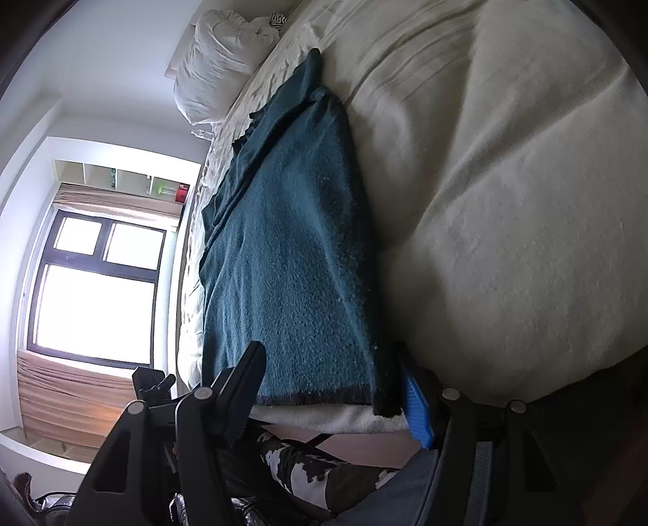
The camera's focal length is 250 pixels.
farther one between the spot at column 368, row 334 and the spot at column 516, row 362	the spot at column 368, row 334
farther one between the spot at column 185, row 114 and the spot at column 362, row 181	the spot at column 185, row 114
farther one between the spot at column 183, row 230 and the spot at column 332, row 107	the spot at column 183, row 230
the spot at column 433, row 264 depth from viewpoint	11 centimetres
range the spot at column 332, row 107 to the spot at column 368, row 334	21 centimetres
